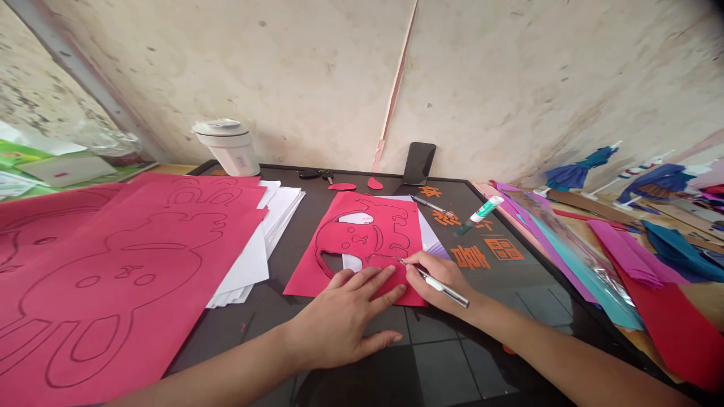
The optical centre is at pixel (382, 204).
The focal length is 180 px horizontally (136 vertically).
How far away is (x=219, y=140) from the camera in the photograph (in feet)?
1.17

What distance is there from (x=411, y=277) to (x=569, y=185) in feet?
2.30

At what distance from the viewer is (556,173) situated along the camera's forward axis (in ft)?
2.00

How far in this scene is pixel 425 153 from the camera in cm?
50.0

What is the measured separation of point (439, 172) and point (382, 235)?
0.36 meters

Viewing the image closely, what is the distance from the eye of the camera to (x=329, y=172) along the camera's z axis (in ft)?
1.71

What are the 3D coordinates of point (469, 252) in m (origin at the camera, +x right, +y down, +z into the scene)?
(0.180, 0.132, 0.364)

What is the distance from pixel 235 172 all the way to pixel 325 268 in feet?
1.25

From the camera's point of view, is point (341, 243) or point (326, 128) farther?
point (326, 128)

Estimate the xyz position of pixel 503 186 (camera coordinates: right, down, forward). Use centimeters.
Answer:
(44.4, -8.5, 64.8)

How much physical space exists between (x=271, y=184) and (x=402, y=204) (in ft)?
1.07

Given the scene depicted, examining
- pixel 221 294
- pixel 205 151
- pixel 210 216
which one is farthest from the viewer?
pixel 205 151

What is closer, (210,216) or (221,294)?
(221,294)

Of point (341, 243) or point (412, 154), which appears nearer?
point (341, 243)

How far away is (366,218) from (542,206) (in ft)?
1.86

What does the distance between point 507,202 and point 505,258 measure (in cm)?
26.2

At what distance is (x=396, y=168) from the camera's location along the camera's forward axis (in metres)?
0.57

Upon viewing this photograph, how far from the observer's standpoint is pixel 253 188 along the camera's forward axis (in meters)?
0.41

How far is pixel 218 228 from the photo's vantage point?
306mm

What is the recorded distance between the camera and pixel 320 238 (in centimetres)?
32.3

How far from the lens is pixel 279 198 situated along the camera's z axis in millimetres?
394

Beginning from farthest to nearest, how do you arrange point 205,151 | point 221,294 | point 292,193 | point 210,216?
point 205,151 → point 292,193 → point 210,216 → point 221,294

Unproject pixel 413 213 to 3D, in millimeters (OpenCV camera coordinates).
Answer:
(75, 32, 426)
